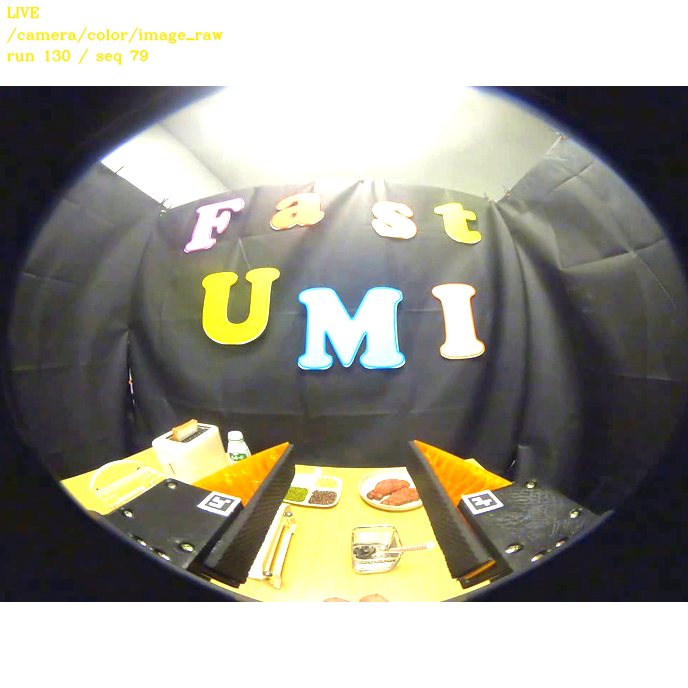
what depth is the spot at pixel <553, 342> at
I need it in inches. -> 23.1 inches.
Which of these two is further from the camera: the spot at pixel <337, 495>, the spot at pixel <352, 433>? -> The spot at pixel <352, 433>.
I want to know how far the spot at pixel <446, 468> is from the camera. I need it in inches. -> 3.8 inches.
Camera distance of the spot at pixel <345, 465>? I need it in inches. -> 28.4 inches.
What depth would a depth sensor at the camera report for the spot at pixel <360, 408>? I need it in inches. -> 29.1 inches.
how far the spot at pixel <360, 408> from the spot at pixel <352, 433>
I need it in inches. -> 4.2 inches.
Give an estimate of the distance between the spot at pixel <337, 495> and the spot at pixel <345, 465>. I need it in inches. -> 10.0 inches.
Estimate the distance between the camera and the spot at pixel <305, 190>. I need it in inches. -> 32.3 inches.
